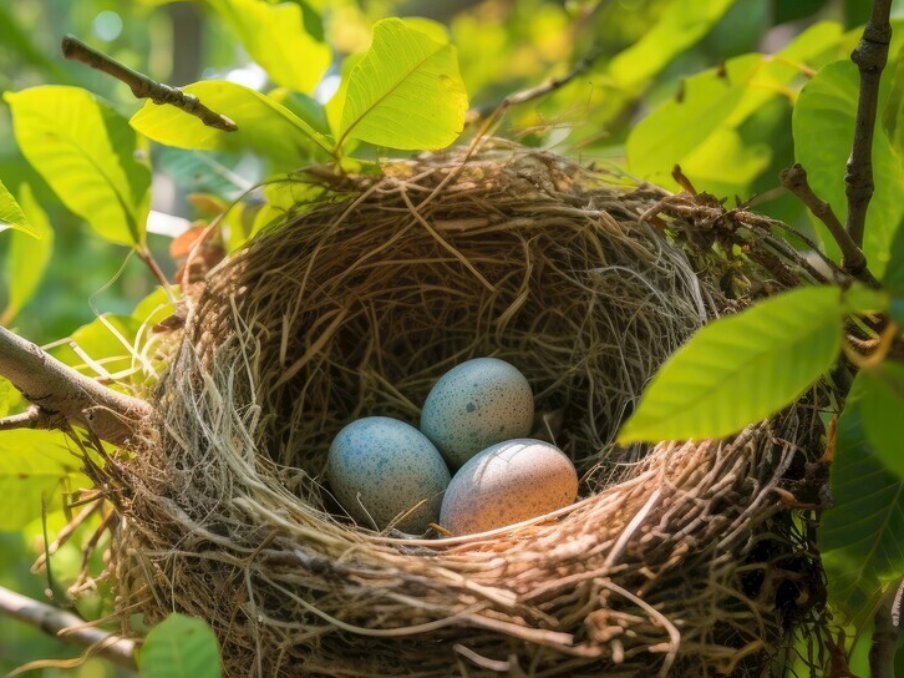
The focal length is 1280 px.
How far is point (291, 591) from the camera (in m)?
0.238
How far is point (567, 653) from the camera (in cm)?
21.4
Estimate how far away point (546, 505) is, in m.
0.281
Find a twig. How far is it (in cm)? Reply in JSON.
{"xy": [145, 85], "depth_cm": 23.8}
